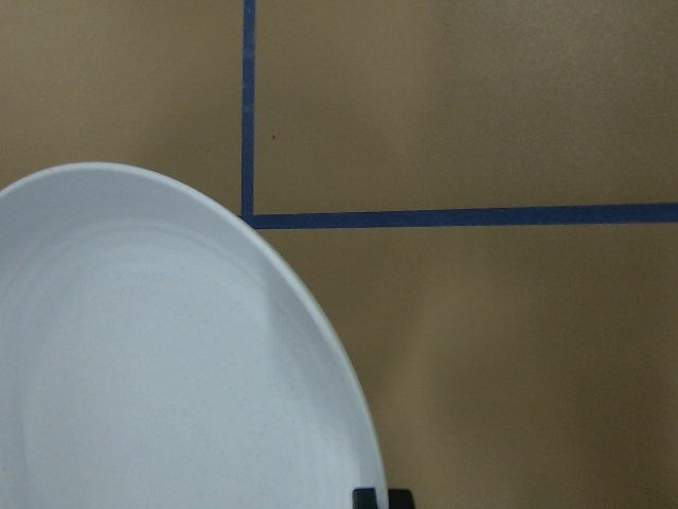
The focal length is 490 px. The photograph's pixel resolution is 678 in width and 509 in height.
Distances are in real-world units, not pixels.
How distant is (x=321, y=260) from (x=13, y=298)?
0.559 ft

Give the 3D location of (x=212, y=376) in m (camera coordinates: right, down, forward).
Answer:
(-0.048, 0.047, 0.184)

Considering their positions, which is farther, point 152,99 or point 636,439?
point 152,99

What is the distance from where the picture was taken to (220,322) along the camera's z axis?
7.13 inches

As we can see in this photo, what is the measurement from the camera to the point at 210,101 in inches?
13.85

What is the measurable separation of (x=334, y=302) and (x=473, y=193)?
0.11m

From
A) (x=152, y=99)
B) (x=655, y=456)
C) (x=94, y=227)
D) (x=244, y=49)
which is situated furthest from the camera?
(x=152, y=99)

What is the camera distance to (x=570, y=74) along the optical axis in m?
0.27

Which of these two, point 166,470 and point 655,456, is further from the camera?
point 655,456

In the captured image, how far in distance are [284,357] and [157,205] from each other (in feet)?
0.23

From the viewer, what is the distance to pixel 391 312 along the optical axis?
303 millimetres

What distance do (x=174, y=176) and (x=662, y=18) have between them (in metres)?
0.32

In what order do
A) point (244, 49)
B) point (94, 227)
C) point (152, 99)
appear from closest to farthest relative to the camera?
point (94, 227) → point (244, 49) → point (152, 99)

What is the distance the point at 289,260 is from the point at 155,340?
0.481ft

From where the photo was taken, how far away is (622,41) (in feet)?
0.84

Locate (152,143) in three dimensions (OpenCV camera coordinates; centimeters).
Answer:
(-14.3, -8.3, 37.1)

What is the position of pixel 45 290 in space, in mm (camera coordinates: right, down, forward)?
(-122, 15, 203)

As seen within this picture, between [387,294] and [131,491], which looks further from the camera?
[387,294]

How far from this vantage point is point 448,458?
29.0cm

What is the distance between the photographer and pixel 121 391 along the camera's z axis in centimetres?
19.8

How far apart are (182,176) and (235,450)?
0.769 ft

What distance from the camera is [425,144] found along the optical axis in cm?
29.5

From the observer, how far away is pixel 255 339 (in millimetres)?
177
